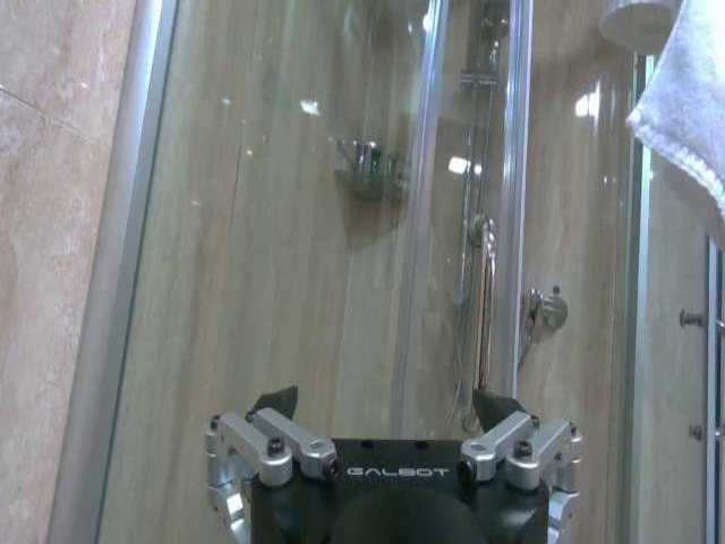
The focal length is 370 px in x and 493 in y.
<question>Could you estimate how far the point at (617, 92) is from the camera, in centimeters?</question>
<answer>102.1 centimeters</answer>
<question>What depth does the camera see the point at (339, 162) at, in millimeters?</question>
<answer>1062 millimeters</answer>
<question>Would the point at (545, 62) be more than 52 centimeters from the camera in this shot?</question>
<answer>yes</answer>
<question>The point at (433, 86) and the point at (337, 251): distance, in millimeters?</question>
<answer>744 millimeters</answer>
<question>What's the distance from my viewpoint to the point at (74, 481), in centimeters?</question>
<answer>40.1 centimeters</answer>
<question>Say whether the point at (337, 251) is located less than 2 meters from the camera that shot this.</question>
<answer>yes</answer>
